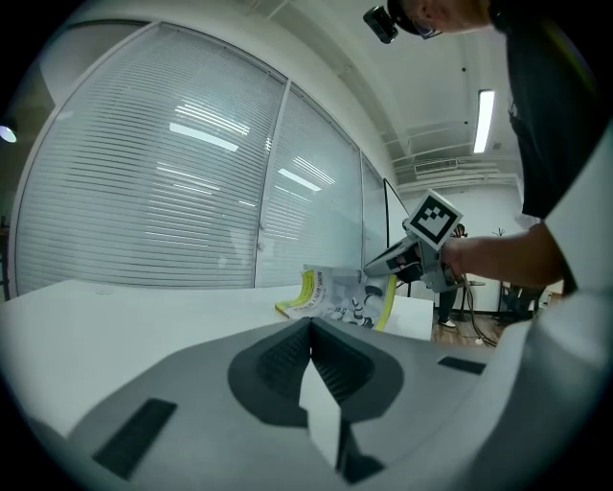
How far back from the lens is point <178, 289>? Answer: I'd estimate 39.8 centimeters.
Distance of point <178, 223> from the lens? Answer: 41.0 centimeters.
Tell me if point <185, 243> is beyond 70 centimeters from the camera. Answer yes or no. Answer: no
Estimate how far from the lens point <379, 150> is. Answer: I'd estimate 205.3 centimeters.
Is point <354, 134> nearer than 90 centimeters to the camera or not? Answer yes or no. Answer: no
